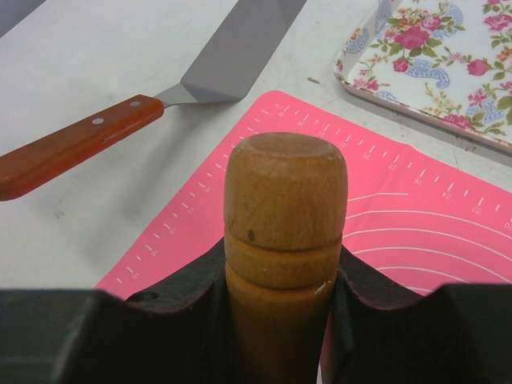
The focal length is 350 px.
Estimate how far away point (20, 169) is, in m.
0.177
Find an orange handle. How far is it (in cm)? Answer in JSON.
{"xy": [24, 168], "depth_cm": 17.8}
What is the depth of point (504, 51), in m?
0.253
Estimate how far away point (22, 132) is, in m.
0.333
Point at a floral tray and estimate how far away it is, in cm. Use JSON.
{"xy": [505, 70], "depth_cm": 24.6}
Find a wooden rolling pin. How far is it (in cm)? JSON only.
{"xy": [286, 171], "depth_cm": 7.2}
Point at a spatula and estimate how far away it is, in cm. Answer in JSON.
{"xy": [225, 70], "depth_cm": 31.1}
